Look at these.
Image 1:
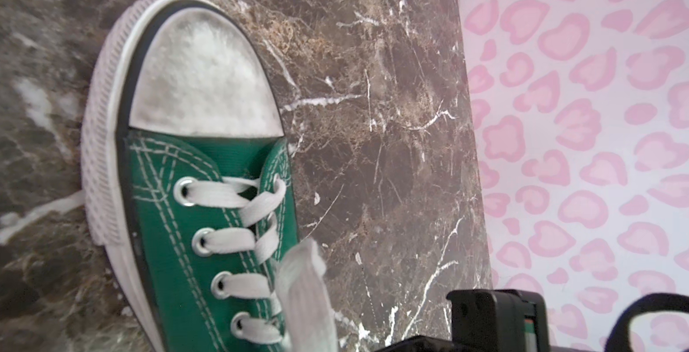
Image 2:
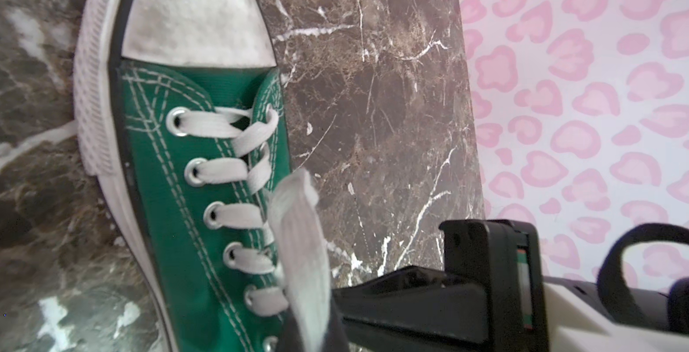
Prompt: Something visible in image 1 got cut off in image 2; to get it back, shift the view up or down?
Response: up

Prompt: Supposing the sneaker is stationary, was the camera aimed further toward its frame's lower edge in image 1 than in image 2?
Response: no

